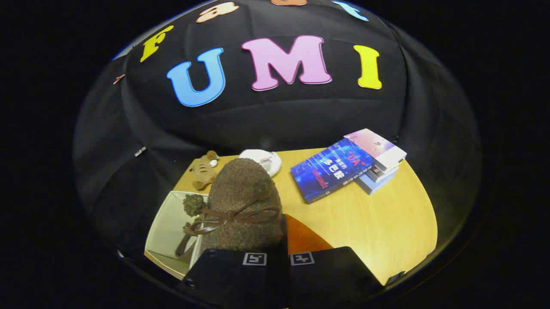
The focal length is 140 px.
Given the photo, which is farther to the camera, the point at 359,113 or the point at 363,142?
the point at 359,113

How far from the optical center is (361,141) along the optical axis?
50.2 centimetres

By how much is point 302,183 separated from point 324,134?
397 millimetres

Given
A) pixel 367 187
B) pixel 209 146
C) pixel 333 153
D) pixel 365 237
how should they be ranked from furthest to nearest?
1. pixel 209 146
2. pixel 333 153
3. pixel 367 187
4. pixel 365 237

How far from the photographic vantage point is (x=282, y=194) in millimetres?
484

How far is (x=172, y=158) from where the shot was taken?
817mm

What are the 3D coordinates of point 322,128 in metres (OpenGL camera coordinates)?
(0.231, 0.186, -0.698)

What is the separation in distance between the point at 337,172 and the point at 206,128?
2.257ft

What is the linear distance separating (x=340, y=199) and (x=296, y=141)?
1.449 ft

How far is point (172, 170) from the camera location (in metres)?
0.857

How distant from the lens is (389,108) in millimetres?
592

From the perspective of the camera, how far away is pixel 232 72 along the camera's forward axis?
1.578ft

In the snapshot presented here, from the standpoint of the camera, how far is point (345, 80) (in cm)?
50.7

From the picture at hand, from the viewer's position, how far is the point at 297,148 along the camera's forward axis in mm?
782

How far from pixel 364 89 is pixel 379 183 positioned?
530 millimetres

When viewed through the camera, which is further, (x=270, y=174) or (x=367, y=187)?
(x=270, y=174)

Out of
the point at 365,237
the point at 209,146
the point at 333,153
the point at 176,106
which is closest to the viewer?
the point at 365,237

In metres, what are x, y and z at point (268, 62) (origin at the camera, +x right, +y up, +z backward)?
(-0.041, 0.469, -0.457)

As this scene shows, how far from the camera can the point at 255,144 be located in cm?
76.4

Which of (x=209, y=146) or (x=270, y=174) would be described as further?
(x=209, y=146)

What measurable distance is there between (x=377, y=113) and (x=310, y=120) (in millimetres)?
422

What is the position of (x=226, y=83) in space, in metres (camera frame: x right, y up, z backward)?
(-0.235, 0.396, -0.516)

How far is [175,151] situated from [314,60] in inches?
40.56
